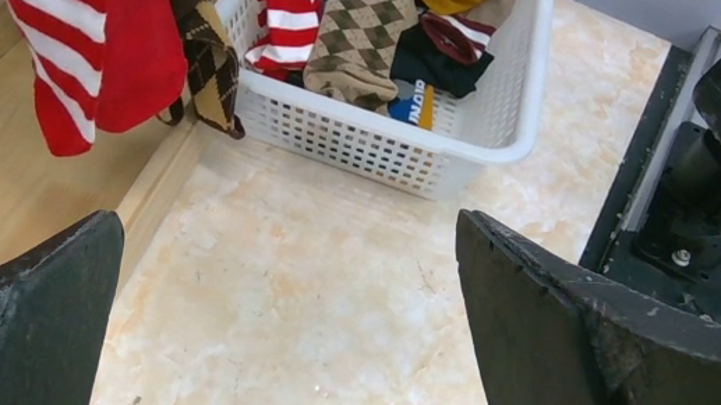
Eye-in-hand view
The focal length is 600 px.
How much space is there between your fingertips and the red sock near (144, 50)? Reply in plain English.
roughly 216 millimeters
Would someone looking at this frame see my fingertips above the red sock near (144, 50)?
no
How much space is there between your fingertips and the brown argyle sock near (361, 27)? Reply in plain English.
roughly 446 millimeters
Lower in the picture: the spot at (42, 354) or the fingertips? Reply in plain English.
The spot at (42, 354) is lower in the picture.
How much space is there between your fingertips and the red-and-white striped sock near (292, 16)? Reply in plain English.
roughly 410 millimeters
